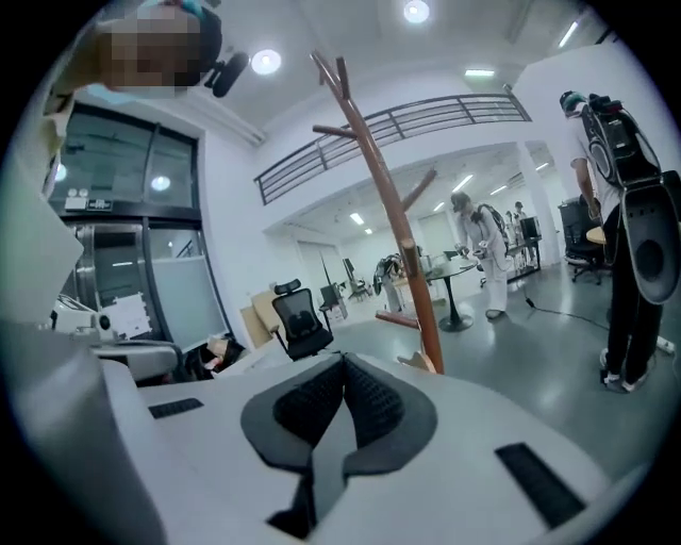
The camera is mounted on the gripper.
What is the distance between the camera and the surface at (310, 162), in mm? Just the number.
3005

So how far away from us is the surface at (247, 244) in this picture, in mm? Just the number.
2847

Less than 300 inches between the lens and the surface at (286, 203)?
yes

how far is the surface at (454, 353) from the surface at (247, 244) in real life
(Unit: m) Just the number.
3.651

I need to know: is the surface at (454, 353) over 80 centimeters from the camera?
yes

